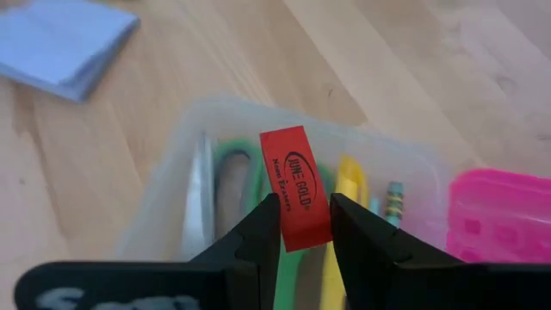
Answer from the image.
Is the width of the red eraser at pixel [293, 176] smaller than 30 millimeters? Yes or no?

Yes

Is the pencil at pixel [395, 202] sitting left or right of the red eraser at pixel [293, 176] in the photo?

Right

